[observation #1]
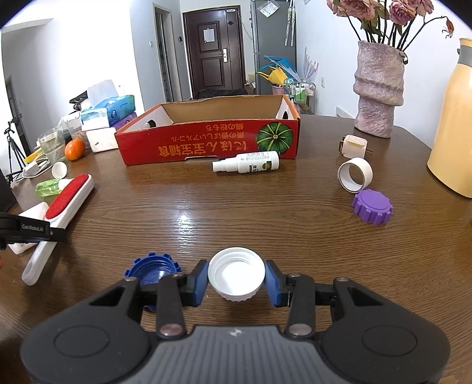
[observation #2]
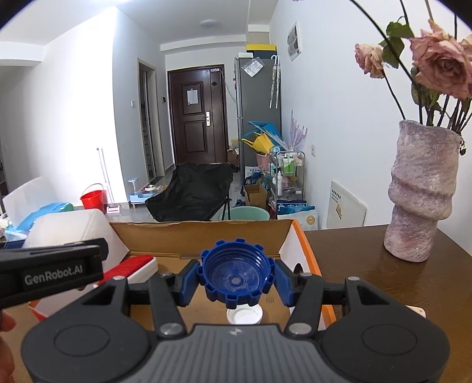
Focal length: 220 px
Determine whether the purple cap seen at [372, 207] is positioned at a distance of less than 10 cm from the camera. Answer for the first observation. no
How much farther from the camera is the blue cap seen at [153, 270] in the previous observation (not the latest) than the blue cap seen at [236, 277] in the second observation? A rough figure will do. 5 cm
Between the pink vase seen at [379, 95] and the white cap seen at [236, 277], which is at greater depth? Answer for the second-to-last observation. the pink vase
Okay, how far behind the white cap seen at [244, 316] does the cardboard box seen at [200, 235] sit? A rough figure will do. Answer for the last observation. approx. 12 cm
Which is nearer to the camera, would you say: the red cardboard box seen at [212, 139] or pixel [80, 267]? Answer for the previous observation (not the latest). pixel [80, 267]
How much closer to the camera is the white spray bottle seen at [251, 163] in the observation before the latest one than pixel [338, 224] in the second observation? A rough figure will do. 89 cm
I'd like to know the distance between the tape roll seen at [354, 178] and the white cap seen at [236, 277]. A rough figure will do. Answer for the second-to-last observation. approx. 26 cm
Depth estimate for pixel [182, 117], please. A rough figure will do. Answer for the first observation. approx. 54 cm
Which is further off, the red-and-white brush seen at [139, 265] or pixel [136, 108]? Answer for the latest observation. pixel [136, 108]
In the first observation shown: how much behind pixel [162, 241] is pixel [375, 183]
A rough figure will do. approx. 6 cm
